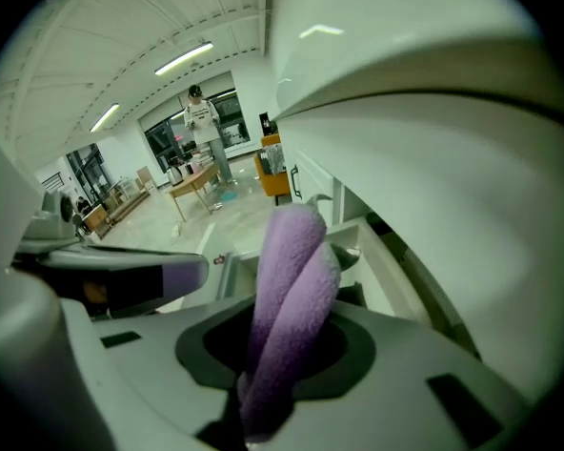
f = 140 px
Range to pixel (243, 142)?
12.5 ft.
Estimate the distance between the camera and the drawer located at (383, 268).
0.5 ft.
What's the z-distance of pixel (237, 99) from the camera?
10.1 ft.
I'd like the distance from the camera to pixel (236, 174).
8.5 ft.
